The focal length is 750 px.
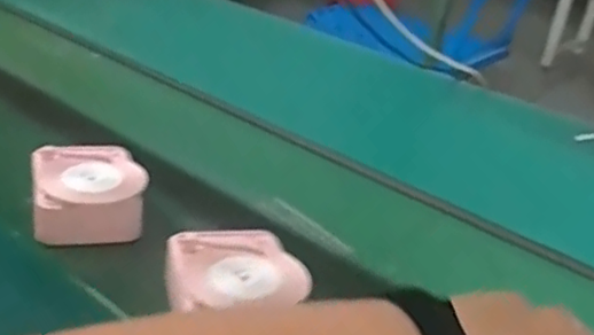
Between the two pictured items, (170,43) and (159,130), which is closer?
(159,130)

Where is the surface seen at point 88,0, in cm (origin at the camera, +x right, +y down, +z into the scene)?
(-41.4, -33.2, 147.5)

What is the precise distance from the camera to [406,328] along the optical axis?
1.006 ft

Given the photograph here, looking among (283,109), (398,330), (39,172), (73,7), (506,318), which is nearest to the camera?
(398,330)

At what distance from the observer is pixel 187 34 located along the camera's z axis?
152.9cm

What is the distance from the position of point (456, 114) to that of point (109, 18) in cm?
68.9

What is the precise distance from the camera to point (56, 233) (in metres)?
0.67

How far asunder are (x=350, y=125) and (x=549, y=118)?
48.3 cm

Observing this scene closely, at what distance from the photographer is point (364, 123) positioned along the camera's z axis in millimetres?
1554

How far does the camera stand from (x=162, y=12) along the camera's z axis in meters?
1.50

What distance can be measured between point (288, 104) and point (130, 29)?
1.253 feet

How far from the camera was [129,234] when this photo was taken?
2.317 feet

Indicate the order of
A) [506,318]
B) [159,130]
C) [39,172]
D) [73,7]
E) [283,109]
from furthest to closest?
1. [283,109]
2. [73,7]
3. [159,130]
4. [39,172]
5. [506,318]

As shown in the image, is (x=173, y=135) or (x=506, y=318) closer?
(x=506, y=318)

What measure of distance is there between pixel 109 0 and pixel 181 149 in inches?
14.98

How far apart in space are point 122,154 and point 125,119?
0.53m

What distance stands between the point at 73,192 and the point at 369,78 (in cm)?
90.0

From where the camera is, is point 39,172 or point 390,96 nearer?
point 39,172

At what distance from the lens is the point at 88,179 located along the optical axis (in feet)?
2.34

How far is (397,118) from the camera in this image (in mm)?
1513

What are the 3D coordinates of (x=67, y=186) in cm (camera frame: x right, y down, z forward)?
(-21.7, 1.8, 69.4)

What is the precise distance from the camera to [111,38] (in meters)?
1.48

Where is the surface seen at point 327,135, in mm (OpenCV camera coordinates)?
(65, -68, 1610)
